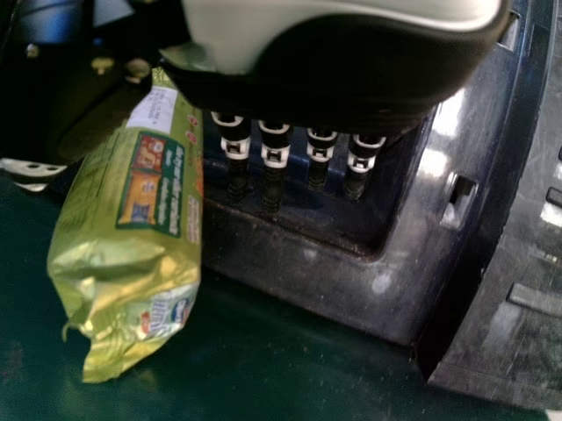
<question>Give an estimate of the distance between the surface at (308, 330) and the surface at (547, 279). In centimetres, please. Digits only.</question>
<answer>11.8</answer>
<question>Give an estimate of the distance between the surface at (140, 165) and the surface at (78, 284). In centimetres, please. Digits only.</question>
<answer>4.5</answer>
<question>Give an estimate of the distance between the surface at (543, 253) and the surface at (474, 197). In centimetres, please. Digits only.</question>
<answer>4.2</answer>
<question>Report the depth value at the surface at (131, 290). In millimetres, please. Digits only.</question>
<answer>85</answer>
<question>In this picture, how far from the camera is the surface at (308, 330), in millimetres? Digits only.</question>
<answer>159</answer>
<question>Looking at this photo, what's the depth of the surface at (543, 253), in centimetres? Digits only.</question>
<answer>10.4</answer>
